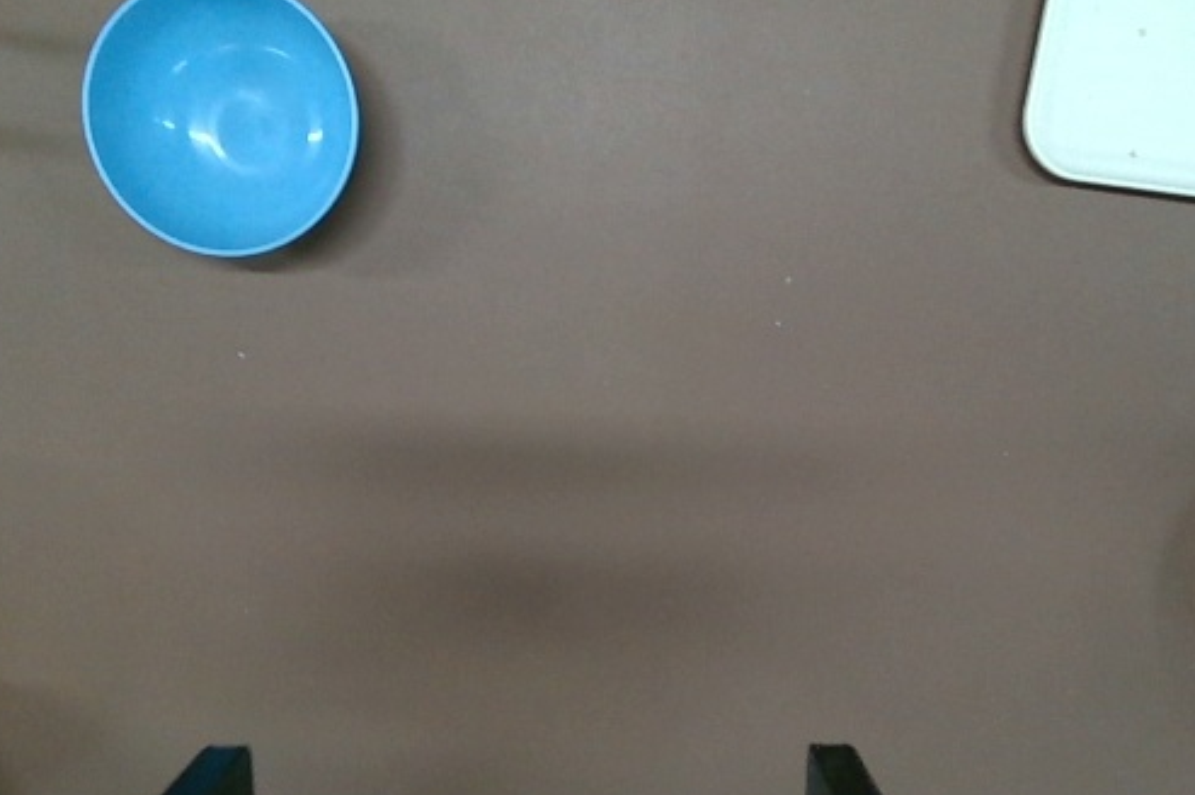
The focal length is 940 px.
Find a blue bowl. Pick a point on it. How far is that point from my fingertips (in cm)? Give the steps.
Where the fingertips would meet: at (532, 765), depth ≈ 16.4 cm
Blue bowl: at (221, 103), depth ≈ 49.2 cm
Forward = object depth − fingertip depth = 49.2 − 16.4 = 32.8 cm
Right of the fingertips ≈ -18.4 cm
Down from the fingertips ≈ -22.4 cm
Total distance = √(forward² + right² + down²) = √(32.8² + (-18.4)² + (-22.4)²) = 43.8 cm
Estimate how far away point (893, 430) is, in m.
0.537
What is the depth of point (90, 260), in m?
0.518
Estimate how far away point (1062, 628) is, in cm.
55.9
